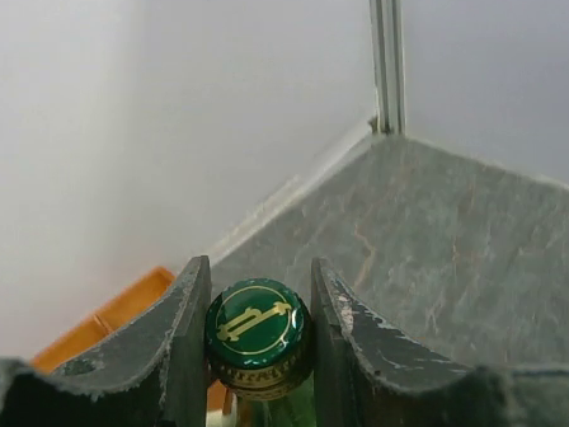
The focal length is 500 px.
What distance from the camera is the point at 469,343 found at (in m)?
0.476

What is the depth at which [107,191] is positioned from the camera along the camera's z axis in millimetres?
497

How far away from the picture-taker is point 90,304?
0.528m

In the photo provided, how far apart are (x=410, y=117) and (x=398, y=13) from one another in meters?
0.167

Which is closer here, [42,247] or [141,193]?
[42,247]

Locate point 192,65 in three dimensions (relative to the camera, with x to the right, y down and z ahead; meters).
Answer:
(-0.097, -0.156, 0.517)

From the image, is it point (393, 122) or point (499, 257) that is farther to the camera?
point (393, 122)

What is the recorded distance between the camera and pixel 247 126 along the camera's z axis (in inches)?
23.78

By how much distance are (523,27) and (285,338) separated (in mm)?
596

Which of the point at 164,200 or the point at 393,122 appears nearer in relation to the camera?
the point at 164,200

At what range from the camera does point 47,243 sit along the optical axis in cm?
47.2

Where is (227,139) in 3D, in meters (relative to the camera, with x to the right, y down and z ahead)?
(-0.068, -0.089, 0.589)

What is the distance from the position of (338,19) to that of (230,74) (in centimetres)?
19.0

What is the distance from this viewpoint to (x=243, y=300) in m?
0.125

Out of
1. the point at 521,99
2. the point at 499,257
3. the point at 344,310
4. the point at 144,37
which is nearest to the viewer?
the point at 344,310

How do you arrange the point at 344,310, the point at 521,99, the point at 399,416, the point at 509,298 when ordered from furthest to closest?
the point at 521,99 → the point at 509,298 → the point at 344,310 → the point at 399,416

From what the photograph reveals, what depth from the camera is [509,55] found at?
0.611m

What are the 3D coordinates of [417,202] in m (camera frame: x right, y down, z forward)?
(0.169, -0.014, 0.638)

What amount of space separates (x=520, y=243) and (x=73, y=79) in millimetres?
493

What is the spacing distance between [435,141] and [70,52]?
0.530m

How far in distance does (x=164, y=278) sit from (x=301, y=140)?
0.269 metres

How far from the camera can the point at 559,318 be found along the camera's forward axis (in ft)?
1.573

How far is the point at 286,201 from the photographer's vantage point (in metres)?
0.683
